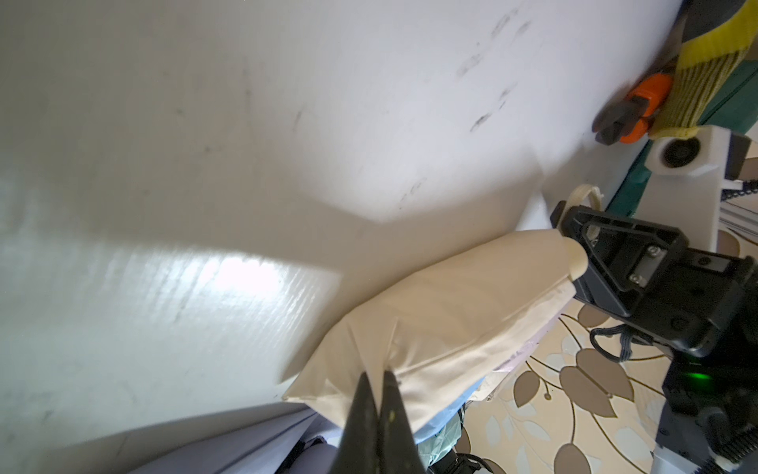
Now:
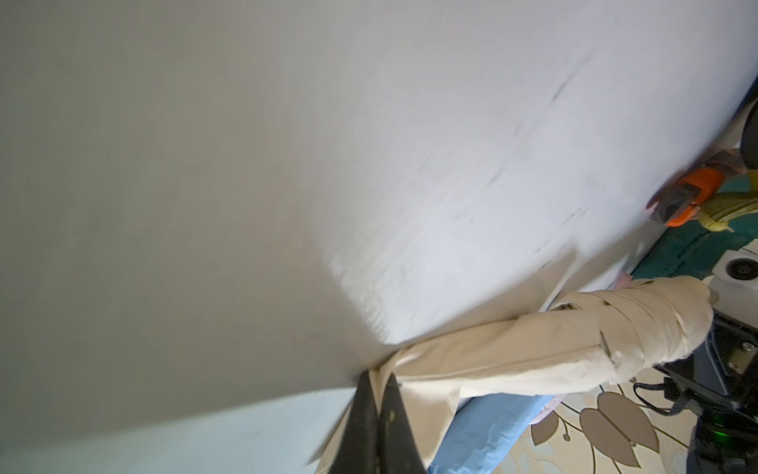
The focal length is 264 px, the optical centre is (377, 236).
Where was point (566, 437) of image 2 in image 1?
[547, 397]
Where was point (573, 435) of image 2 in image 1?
[553, 393]
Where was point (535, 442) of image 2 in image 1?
[518, 404]
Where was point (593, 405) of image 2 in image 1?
[572, 363]
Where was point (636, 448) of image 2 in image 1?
[613, 399]
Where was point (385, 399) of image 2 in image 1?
on the gripper
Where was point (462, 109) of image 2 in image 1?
out of view
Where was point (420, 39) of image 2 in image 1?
out of view
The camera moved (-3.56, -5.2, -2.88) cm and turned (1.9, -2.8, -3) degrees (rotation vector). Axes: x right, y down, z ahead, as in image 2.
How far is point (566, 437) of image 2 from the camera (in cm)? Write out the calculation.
In image 1: (547, 397)
Lens distortion: small, but non-square pixels can throw off triangulation
Estimated depth ≈ 74.4 cm
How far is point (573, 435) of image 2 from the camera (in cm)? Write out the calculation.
In image 1: (553, 393)
Lens distortion: small, but non-square pixels can throw off triangulation
Estimated depth ≈ 73.7 cm
